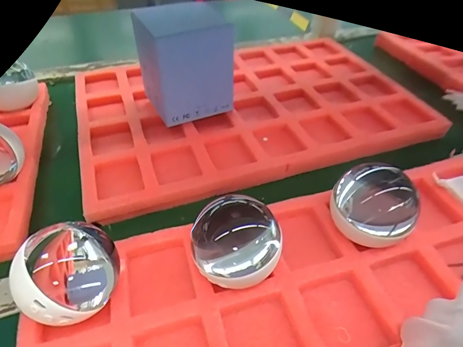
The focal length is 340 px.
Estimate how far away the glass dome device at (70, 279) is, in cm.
26.8
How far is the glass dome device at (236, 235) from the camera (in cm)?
29.2
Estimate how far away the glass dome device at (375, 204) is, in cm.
31.9
